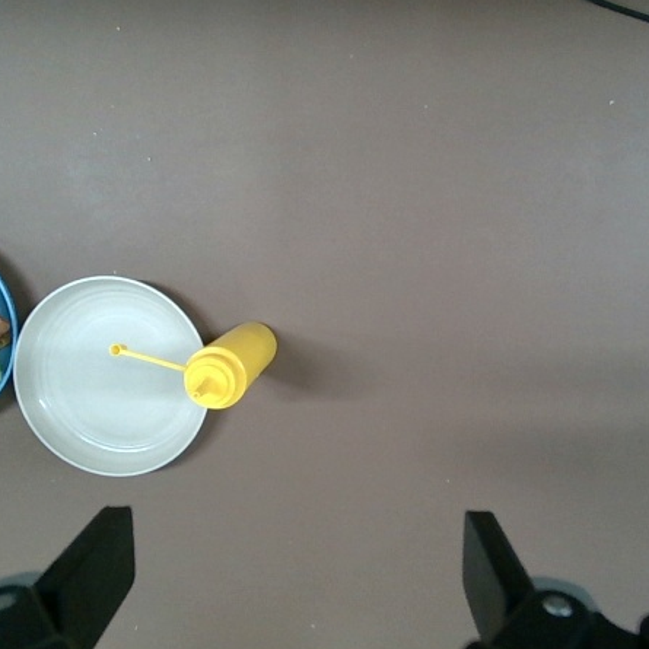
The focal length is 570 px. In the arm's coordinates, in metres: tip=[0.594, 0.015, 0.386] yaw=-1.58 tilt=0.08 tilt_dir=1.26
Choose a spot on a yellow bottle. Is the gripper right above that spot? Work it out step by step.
Yellow bottle: pixel (231, 362)
Spot straight below the gripper: (355, 342)
Gap right in the image ≈ -0.086 m
Gap up in the image ≈ 0.005 m, after correcting for the viewing angle (in raw pixels, the point is below the landing spot)
Image right, in the arm's axes = (cos(yaw), sin(yaw)) = (cos(-1.58), sin(-1.58)) = (-0.009, -1.000)
Image up, in the arm's axes = (-sin(yaw), cos(yaw)) = (1.000, -0.009)
Move = gap right × image right + gap up × image up = -0.086 × (-0.009, -1.000) + 0.005 × (1.000, -0.009) = (0.006, 0.086) m
Goal = tip + move = (0.594, 0.015) + (0.006, 0.086) = (0.600, 0.101) m
Length of the move = √(0.006² + 0.086²) = 0.086 m
Lined up (within 0.02 m)? 0.086 ≥ 0.02, so no
